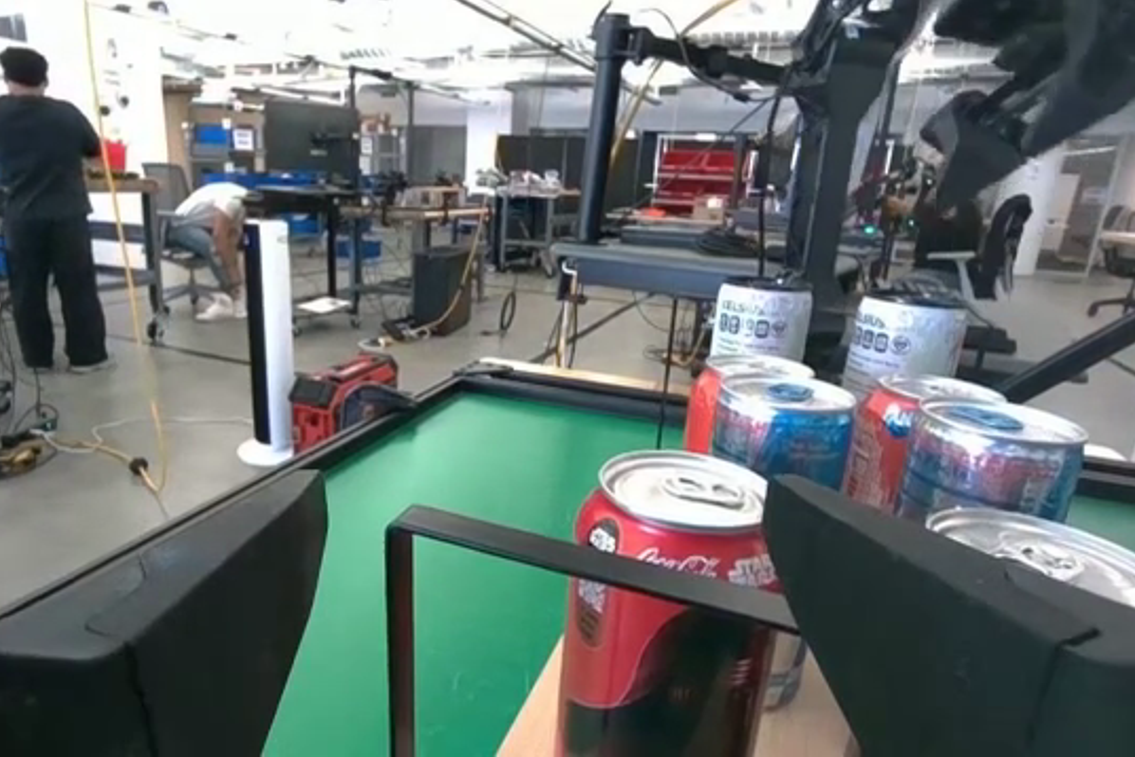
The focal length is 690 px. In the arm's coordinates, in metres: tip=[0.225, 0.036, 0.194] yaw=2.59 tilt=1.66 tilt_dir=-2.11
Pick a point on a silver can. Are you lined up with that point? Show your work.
Silver can: at (909, 330)
Where the gripper would land if it went straight down: below the picture
Offset right in the picture ~ 0.218 m
Offset up in the picture ~ 0.262 m
Picture right, in the arm's axes = (cos(yaw), sin(yaw)) = (cos(2.59), sin(2.59)) = (-0.852, 0.524)
Picture up, in the arm's axes = (-sin(yaw), cos(yaw)) = (-0.524, -0.852)
Move = offset right * picture right + offset up * picture up = 0.218 * (-0.852, 0.524) + 0.262 * (-0.524, -0.852) = (-0.323, -0.109) m
New position = tip + move = (0.225, 0.036) + (-0.323, -0.109) = (-0.098, -0.073) m
Distance to move = sqrt((-0.323)**2 + (-0.109)**2) = 0.341 m
Lined up (within 0.02 m)? 0.341 >= 0.02, so no
